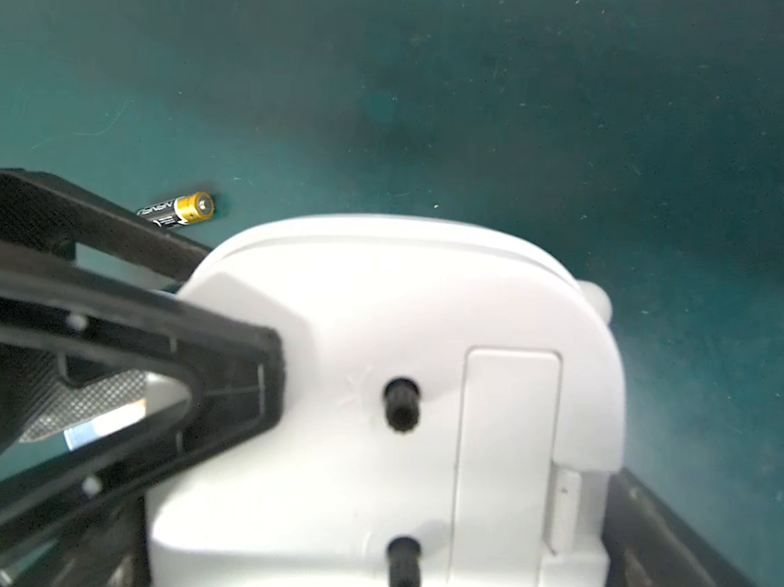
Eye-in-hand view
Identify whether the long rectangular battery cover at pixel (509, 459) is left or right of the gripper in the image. Right.
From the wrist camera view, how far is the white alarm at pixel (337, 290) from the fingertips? 0.046 metres.
